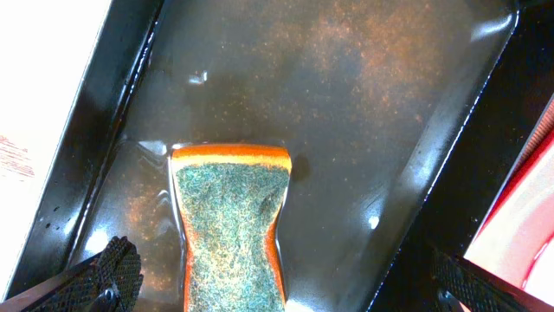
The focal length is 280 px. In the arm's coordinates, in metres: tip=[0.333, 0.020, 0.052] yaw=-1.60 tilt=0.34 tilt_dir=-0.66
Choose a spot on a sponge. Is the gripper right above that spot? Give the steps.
Sponge: pixel (229, 226)
Going straight down, the gripper lands at: (260, 216)
Error right in the picture: about -0.014 m
Error up in the picture: about -0.005 m
Picture right, in the arm's axes = (cos(yaw), sin(yaw)) = (cos(-1.60), sin(-1.60)) = (-0.029, -1.000)
Picture up, in the arm's axes = (-sin(yaw), cos(yaw)) = (1.000, -0.029)
Move = error right * picture right + error up * picture up = -0.014 * (-0.029, -1.000) + (-0.005) * (1.000, -0.029) = (-0.005, 0.014) m
Target = tip + move = (0.333, 0.020) + (-0.005, 0.014) = (0.328, 0.034) m
Length of the move = sqrt((-0.005)^2 + 0.014^2) = 0.015 m
Lined up (within 0.02 m)? 0.015 < 0.02, so yes
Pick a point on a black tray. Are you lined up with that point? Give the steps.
Black tray: pixel (415, 130)
Going straight down, the gripper lands at: (260, 216)
Error right in the picture: about 0.095 m
Error up in the picture: about 0.037 m
Picture right, in the arm's axes = (cos(yaw), sin(yaw)) = (cos(-1.60), sin(-1.60)) = (-0.029, -1.000)
Picture up, in the arm's axes = (-sin(yaw), cos(yaw)) = (1.000, -0.029)
Move = error right * picture right + error up * picture up = 0.095 * (-0.029, -1.000) + 0.037 * (1.000, -0.029) = (0.034, -0.096) m
Target = tip + move = (0.333, 0.020) + (0.034, -0.096) = (0.367, -0.076) m
Length of the move = sqrt(0.034^2 + (-0.096)^2) = 0.102 m
Lined up (within 0.02 m)? 0.102 >= 0.02, so no
